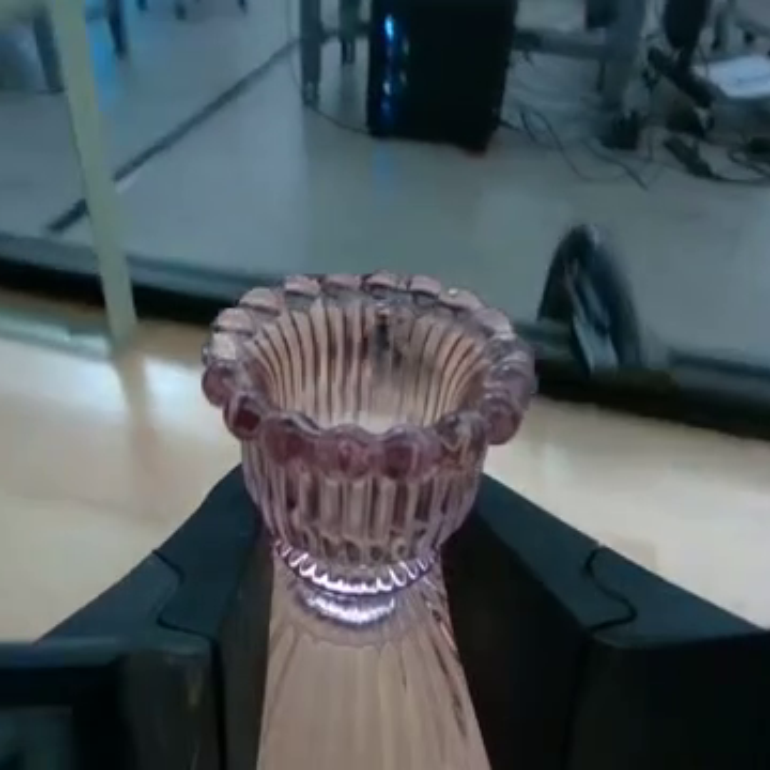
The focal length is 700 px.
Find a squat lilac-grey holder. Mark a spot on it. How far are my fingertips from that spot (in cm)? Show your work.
Where the fingertips would meet: at (367, 499), depth ~ 10.9 cm
Squat lilac-grey holder: at (368, 371), depth ~ 10.3 cm
Ahead = object depth - fingertip depth = 10.3 - 10.9 = -0.6 cm
Right of the fingertips ~ 0.0 cm
Down from the fingertips ~ -2.0 cm
Total distance = sqrt(ahead**2 + right**2 + down**2) = sqrt((-0.6)**2 + 0.0**2 + (-2.0)**2) = 2.1 cm
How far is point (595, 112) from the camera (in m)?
2.607
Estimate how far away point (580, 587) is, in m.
0.067
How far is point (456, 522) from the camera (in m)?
0.089
